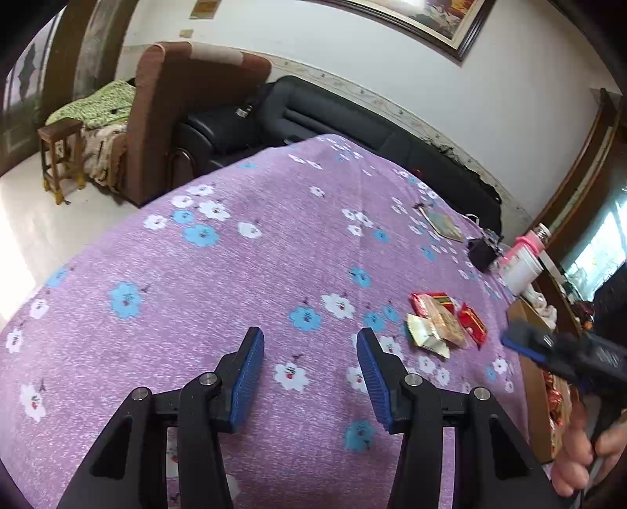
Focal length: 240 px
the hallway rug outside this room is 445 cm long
How far is the surface at column 216, row 309 from me, looking through this camera? No need to be exact. Reply in plain English.
139 millimetres.
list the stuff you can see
a purple flowered tablecloth, wrapped snacks, a small black cup-like item, a pink and white bottle-like container, a cardboard box, black and blue gripper fingers, a hand, a black sofa, a brown chair, a wooden stool and a framed picture.
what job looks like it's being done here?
it looks like grippers are being used to handle the wrapped snacks on the table, maybe to sort them or put them in a box.
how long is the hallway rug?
the hallway rug is 445 cm long.
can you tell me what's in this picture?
a table with a purple flowery cloth has a few wrapped snacks and other small items on it, with black gripper fingers in front and a dark sofa against the wall behind.
